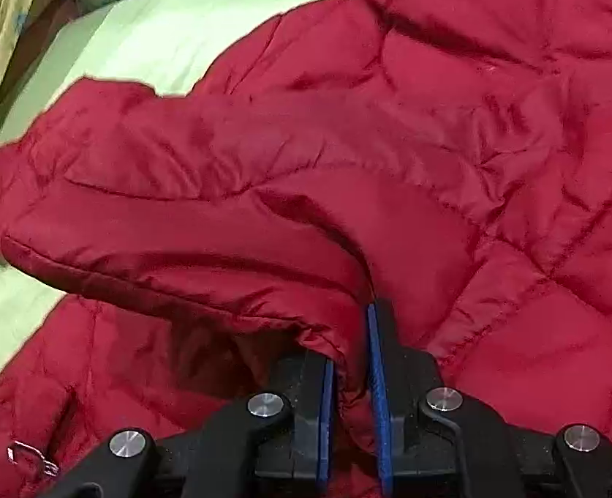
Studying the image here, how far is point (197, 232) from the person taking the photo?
0.11 meters

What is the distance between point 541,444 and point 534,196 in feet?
0.28

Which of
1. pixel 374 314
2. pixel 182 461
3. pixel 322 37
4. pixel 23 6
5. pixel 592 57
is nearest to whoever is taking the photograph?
pixel 182 461

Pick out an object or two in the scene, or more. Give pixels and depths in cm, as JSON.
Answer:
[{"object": "sleeve cuff", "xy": [325, 325], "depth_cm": 9.8}]

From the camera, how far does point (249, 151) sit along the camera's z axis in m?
0.14

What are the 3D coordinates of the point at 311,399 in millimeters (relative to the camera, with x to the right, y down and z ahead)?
(1, 29, 84)

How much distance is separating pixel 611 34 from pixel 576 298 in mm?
130

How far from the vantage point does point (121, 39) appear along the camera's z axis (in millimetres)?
445

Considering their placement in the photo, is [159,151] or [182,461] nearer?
[182,461]

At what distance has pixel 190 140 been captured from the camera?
144 millimetres

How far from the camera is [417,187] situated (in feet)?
0.45

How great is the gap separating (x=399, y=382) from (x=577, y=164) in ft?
0.33

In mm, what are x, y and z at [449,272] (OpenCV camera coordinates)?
(41, 7, 124)

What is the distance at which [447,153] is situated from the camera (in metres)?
0.14

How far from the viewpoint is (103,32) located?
488mm

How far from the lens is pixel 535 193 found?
0.13 metres

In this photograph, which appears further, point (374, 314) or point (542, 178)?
point (542, 178)

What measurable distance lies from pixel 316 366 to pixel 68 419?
145 millimetres
